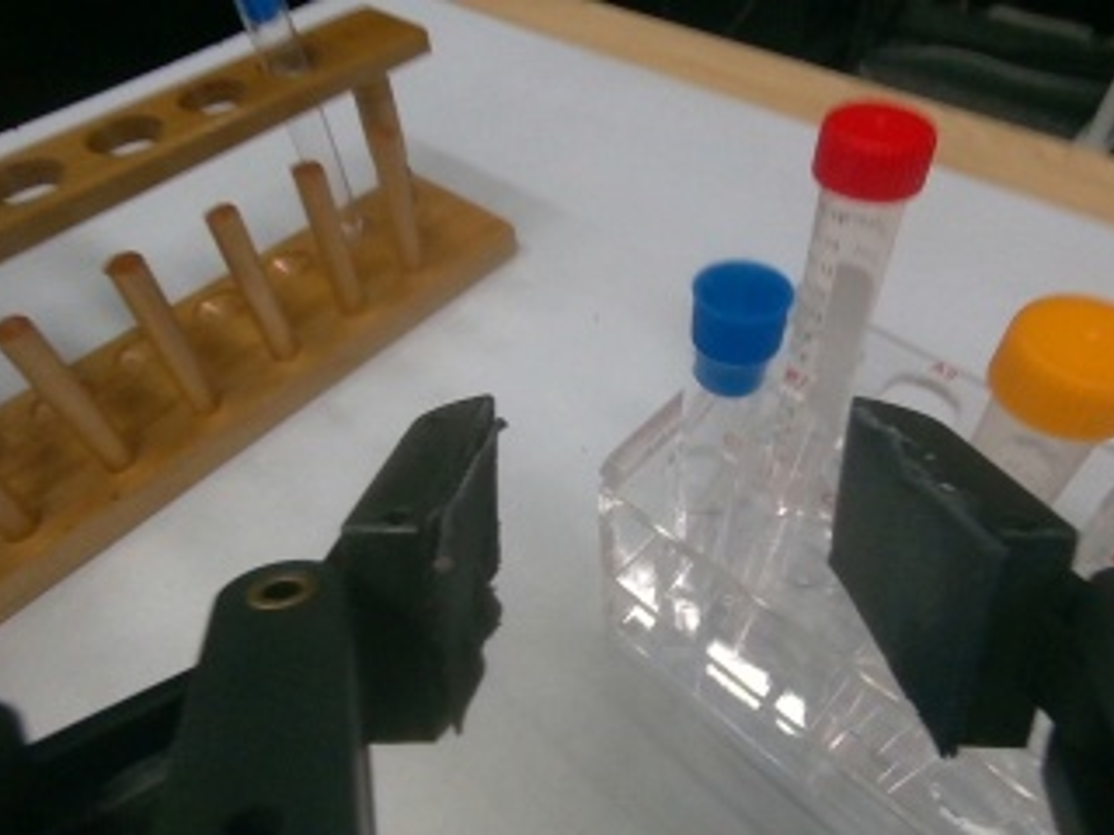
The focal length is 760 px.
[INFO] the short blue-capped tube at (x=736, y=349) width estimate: 1.4 cm
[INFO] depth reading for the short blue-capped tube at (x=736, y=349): 12.3 cm
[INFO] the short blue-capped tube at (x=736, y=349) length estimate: 2.2 cm
